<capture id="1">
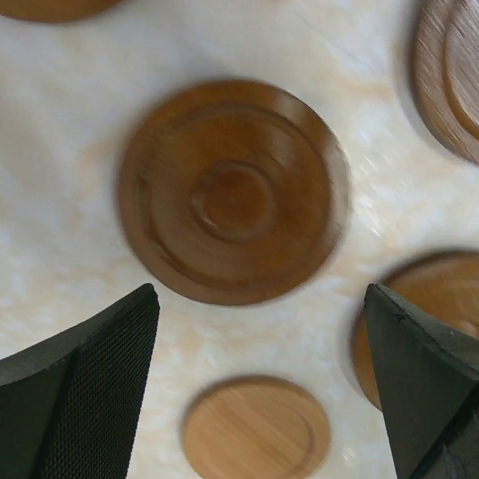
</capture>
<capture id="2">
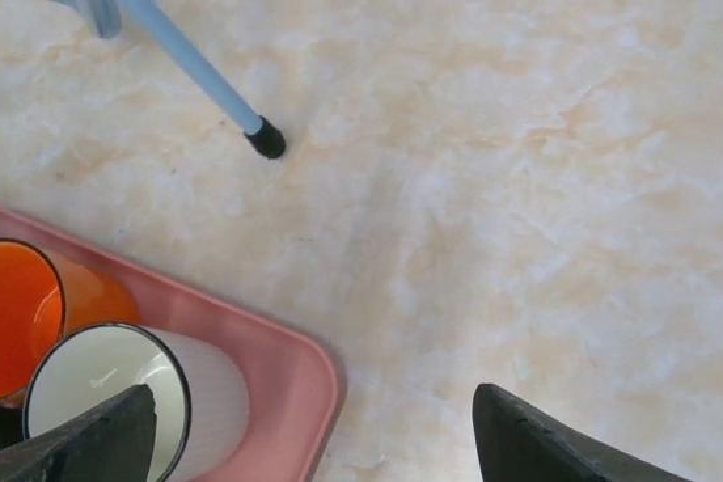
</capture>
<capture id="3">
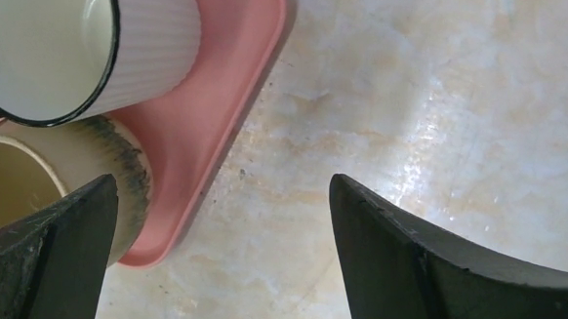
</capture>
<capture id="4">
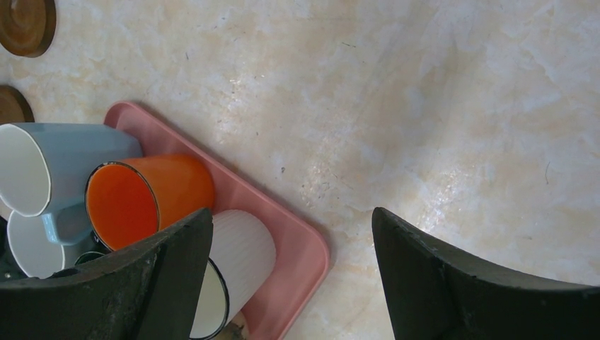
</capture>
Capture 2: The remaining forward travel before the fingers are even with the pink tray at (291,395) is 11 cm.
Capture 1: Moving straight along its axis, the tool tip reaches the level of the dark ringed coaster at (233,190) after 7 cm.
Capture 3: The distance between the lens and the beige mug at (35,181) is 25 cm.
